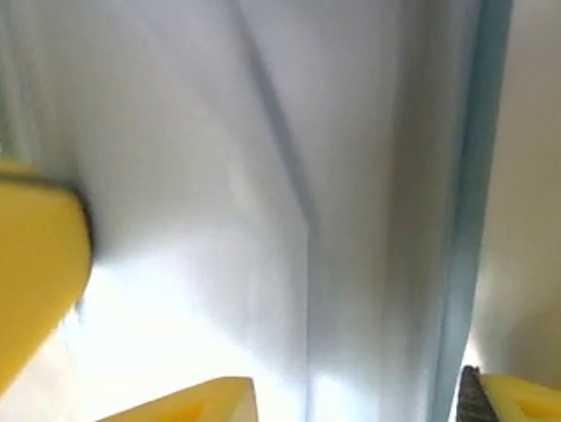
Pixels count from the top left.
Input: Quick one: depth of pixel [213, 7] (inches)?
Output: Approximately 3.4in.
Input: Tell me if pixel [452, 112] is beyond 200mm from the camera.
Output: No.
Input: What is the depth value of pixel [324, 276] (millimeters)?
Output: Approximately 101mm.
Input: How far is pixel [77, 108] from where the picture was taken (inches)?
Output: Approximately 4.3in.
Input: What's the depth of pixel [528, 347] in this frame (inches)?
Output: Approximately 3.7in.
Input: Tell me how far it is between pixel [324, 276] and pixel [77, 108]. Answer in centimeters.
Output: Approximately 4.7cm.
